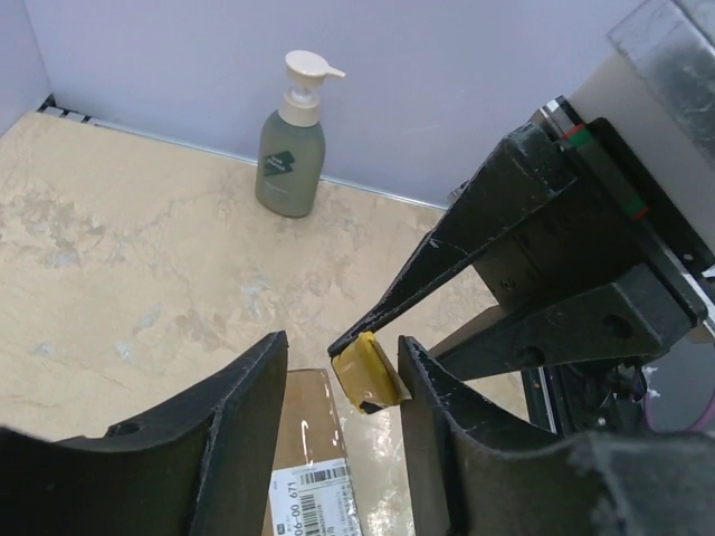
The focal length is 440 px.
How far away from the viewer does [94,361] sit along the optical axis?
16.48 inches

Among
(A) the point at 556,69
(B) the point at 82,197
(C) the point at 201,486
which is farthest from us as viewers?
(A) the point at 556,69

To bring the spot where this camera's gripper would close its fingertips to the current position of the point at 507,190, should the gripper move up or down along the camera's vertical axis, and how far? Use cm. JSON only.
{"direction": "up", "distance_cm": 4.8}

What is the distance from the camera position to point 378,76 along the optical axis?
59.4cm

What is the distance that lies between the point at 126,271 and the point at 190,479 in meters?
0.489

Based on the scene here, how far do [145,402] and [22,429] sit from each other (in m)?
0.095

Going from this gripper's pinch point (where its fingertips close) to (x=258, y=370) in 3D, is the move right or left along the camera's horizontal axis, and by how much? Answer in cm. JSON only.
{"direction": "left", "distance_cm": 1.8}

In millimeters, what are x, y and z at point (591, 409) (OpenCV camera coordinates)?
(277, 168, 527)

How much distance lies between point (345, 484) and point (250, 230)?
0.344 meters

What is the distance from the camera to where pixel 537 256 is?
6.00 inches

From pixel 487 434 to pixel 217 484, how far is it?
0.046 m

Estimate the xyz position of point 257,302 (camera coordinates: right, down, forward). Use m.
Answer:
(-0.125, 0.036, 0.507)

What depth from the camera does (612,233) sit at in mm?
118

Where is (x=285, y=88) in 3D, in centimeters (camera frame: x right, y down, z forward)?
(-8.9, -20.6, 48.9)

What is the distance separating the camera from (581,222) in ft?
0.412

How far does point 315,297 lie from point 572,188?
432 millimetres

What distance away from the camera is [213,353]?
0.456 m

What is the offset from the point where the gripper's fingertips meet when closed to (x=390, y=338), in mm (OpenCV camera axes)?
(39, 57, 377)

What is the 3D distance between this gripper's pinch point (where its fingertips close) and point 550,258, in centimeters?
7.7

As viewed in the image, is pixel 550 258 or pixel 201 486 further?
pixel 550 258

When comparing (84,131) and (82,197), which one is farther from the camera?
(84,131)

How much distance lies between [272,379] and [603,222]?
0.326 feet

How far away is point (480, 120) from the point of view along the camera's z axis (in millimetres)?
634

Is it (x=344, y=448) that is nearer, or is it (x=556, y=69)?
(x=344, y=448)

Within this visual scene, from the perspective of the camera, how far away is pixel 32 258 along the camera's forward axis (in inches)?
18.28

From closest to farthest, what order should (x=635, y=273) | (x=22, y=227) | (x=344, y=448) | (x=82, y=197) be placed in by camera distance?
(x=635, y=273) → (x=344, y=448) → (x=22, y=227) → (x=82, y=197)

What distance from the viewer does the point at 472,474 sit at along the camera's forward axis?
0.157 ft
